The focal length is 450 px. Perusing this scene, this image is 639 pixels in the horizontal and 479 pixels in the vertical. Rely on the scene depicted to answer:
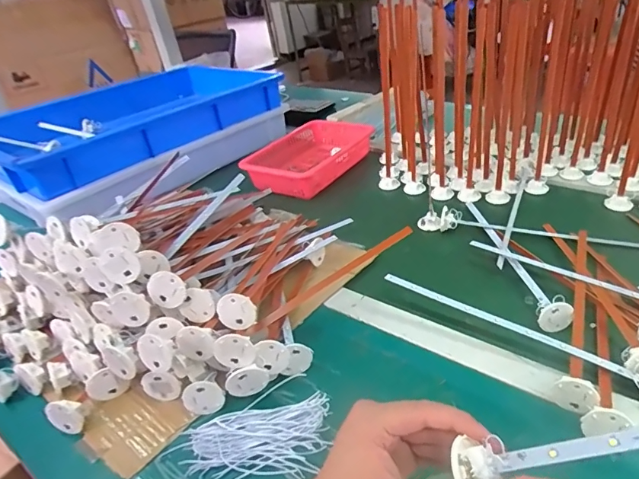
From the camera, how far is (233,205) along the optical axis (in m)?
0.783

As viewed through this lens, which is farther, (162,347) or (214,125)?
(214,125)

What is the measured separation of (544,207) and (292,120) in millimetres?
712

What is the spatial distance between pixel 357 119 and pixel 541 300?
68.8 centimetres

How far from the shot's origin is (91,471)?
0.460 metres

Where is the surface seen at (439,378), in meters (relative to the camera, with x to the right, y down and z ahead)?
(0.122, 0.139, 0.440)

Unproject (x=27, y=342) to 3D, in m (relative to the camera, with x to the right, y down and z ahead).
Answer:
(-0.342, 0.122, 0.587)

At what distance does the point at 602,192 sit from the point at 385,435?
62.4cm

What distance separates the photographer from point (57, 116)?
45.74 inches

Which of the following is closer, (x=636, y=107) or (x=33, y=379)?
(x=33, y=379)

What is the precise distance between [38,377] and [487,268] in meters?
0.543

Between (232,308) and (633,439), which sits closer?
(633,439)

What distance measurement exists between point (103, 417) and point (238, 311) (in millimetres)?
186

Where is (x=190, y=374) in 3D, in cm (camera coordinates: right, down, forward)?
(-12.7, 13.5, 47.4)

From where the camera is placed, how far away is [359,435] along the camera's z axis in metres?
0.287

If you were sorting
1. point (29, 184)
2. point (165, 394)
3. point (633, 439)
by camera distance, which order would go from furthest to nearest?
point (29, 184)
point (165, 394)
point (633, 439)

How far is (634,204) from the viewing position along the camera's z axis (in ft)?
2.071

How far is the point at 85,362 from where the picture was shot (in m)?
0.515

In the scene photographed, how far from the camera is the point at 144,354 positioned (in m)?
0.451

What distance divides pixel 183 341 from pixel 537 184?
0.597m

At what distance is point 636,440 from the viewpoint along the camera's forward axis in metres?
0.207

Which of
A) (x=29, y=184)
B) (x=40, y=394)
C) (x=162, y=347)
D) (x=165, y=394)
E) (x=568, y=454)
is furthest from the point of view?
(x=29, y=184)

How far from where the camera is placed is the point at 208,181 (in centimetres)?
101.5
